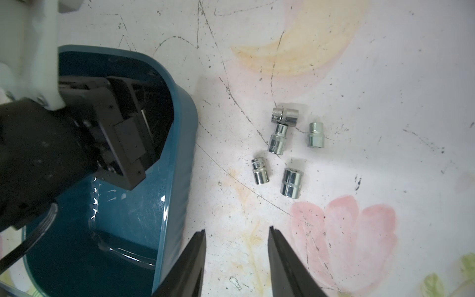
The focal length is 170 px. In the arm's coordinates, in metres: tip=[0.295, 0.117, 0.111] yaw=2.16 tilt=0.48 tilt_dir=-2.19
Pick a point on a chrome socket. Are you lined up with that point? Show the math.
Chrome socket: at (259, 170)
Where the gripper would land: (251, 191)
Gap right in the image ≈ 0.010 m
Gap up in the image ≈ 0.026 m
Image right, in the arm's axes = (cos(yaw), sin(yaw)) = (cos(2.16), sin(2.16)) = (-0.556, 0.831)
Image up, in the arm's axes = (-sin(yaw), cos(yaw)) = (-0.831, -0.556)
Move = gap right × image right + gap up × image up = 0.010 × (-0.556, 0.831) + 0.026 × (-0.831, -0.556) = (-0.027, -0.006) m
New position = tip + move = (0.295, 0.117) + (-0.027, -0.006) = (0.268, 0.111) m
Length of the move = √((-0.027)² + (-0.006)²) = 0.028 m
Lined up (within 0.02 m)? 0.028 ≥ 0.02, so no
